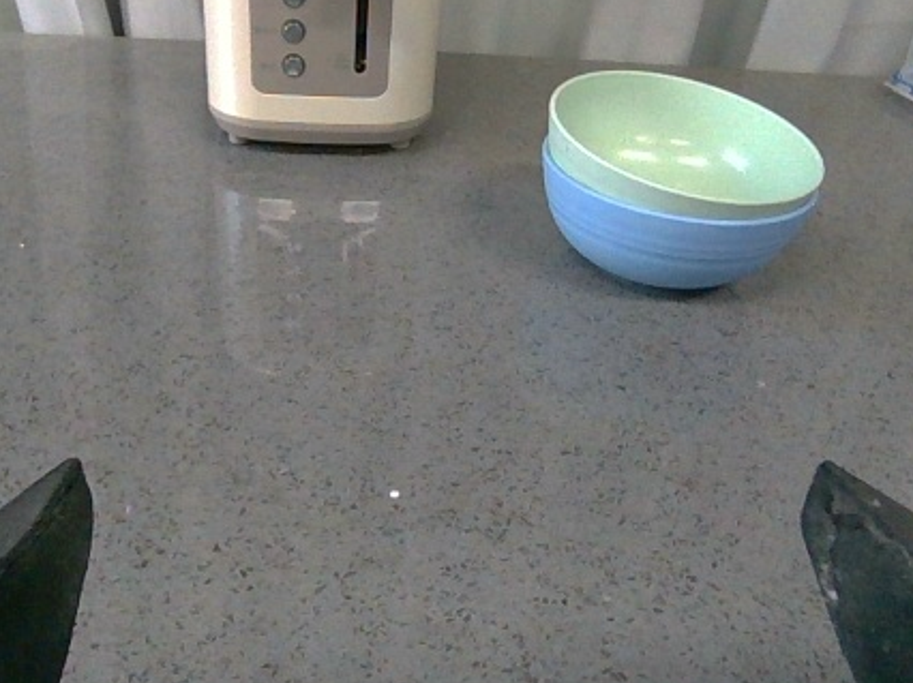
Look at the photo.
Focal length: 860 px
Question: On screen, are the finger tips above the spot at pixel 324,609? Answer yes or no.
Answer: Yes.

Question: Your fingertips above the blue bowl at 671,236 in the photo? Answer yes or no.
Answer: No.

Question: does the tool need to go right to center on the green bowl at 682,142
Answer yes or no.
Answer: Yes.

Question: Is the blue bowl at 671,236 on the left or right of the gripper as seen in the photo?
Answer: Right.

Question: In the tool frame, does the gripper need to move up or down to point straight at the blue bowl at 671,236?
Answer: Down.

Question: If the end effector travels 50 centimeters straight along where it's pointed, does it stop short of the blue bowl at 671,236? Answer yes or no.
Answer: No.

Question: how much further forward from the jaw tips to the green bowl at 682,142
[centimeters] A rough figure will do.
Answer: 39 centimeters.

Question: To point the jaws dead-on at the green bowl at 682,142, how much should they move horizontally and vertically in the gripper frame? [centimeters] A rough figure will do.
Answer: 18 centimeters right / 9 centimeters down.

